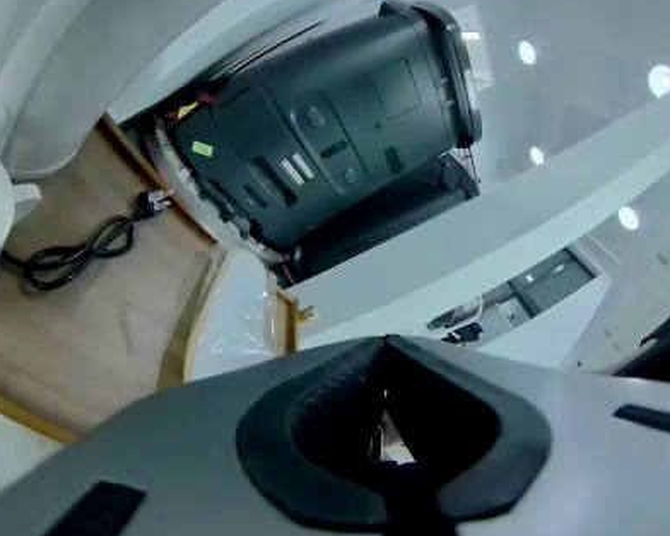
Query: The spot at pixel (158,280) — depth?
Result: Looks like 0.284 meters.
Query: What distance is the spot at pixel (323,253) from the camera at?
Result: It's 1.238 meters away.
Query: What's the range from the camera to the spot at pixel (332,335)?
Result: 0.866 meters.
